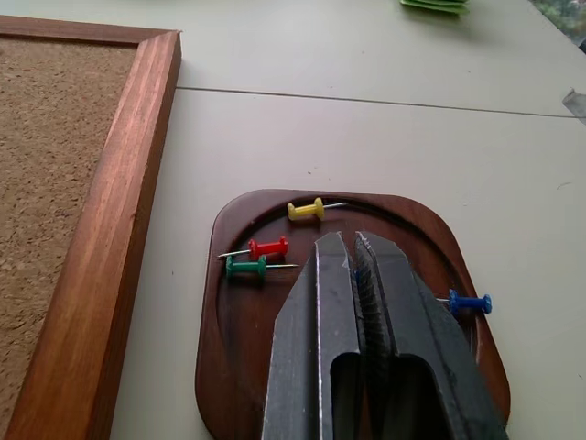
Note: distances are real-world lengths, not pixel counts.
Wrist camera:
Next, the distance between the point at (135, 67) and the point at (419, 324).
17.9 cm
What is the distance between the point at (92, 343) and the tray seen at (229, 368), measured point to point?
3.8 cm
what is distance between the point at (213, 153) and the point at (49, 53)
10.3 cm
